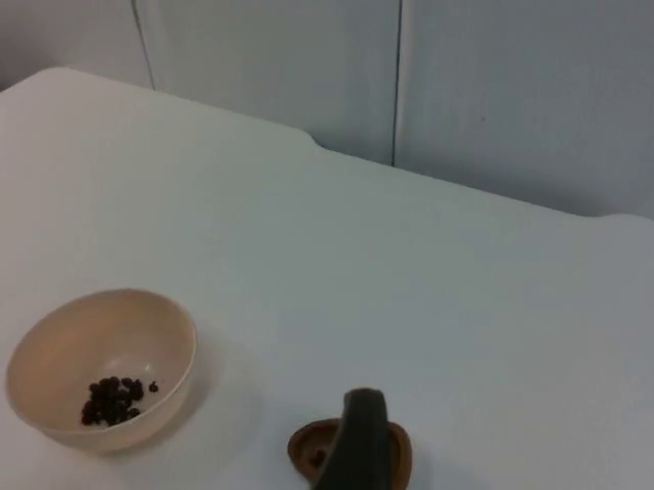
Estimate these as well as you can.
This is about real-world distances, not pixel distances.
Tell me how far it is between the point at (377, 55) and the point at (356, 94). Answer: Somewhere around 6.2 cm.
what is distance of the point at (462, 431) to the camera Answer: The depth is 50.6 cm.
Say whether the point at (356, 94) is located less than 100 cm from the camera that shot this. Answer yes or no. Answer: yes
